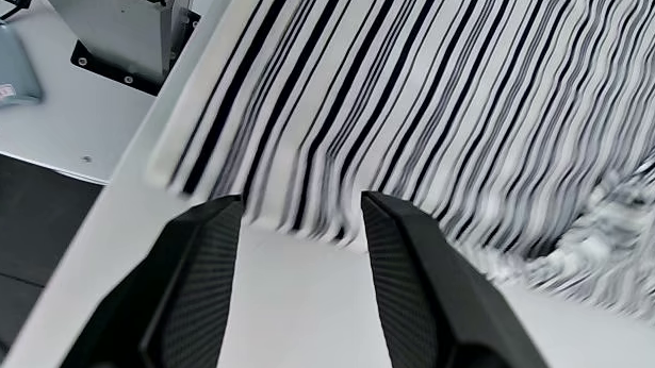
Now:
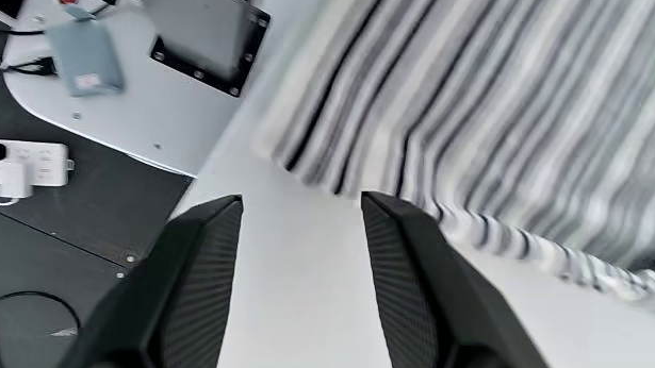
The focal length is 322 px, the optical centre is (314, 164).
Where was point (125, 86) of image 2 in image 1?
[44, 96]
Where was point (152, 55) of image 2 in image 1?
[75, 61]
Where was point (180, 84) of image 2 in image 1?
[108, 90]
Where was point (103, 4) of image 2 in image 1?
[14, 8]
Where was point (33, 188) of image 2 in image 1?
out of view
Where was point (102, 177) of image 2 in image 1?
[26, 195]
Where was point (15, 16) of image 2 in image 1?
out of view
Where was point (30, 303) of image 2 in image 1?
out of view
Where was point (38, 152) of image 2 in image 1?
out of view
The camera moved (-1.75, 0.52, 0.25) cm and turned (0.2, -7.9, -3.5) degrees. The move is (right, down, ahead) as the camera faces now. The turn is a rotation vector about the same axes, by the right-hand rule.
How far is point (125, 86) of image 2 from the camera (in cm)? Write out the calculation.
Same point in image 1: (44, 96)
Lens distortion: small
Without the rotation = (44, 96) rotated by (-0.2, 7.9, 3.5) degrees = (116, 90)
Disparity in x = 116 - 125 = -9 px, too small to triangulate
Depth by eye ≈ 56.5 cm
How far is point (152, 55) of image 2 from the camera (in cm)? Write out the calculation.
Same point in image 1: (75, 61)
Lens distortion: small
Without the rotation = (75, 61) rotated by (-0.2, 7.9, 3.5) degrees = (144, 59)
Disparity in x = 144 - 152 = -8 px, too small to triangulate
Depth by eye ≈ 57.3 cm
